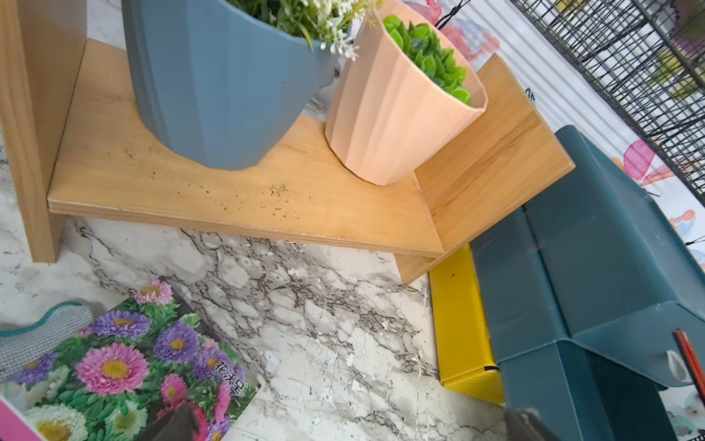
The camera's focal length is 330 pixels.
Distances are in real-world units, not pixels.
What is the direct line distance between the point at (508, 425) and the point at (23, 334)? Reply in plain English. Measured in 3D, the distance from the point at (508, 425) to the point at (23, 334) is 10.2 inches.
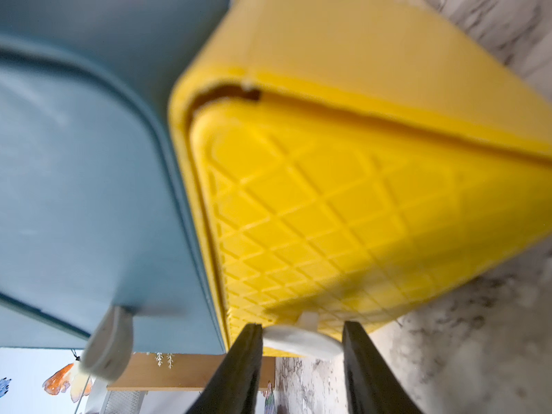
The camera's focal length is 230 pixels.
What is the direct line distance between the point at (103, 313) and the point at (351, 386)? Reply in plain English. Measured in 3D, the distance from the point at (103, 313) to the point at (351, 386) is 3.8 inches.
